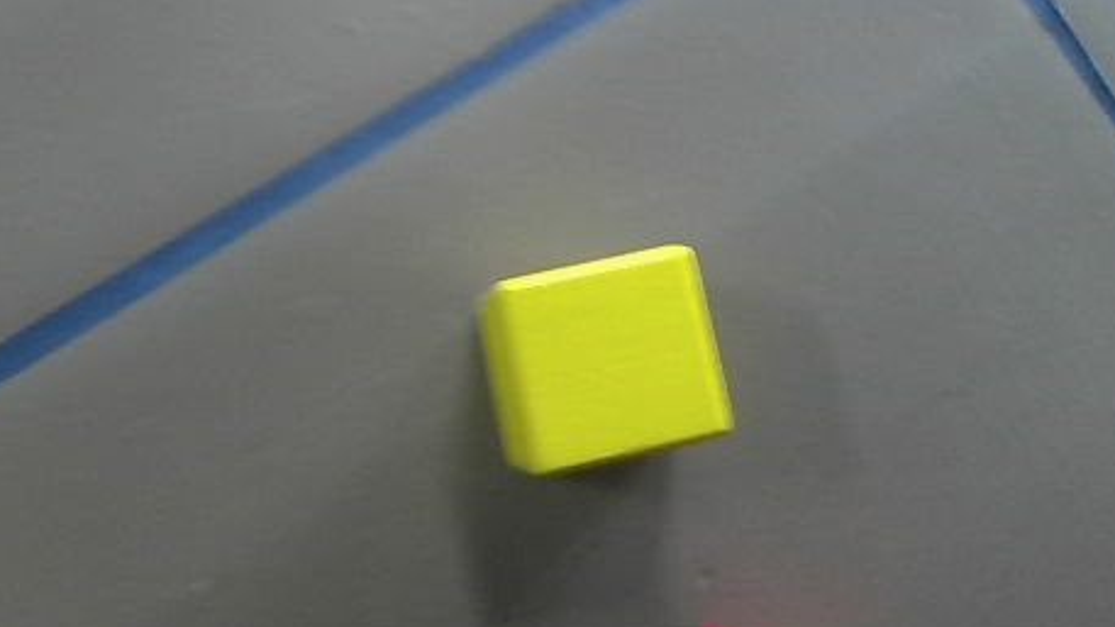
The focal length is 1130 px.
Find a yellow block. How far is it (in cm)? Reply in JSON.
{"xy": [603, 364], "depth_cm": 27.9}
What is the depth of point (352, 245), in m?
0.326
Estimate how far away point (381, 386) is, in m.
0.321
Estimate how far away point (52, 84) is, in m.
0.324
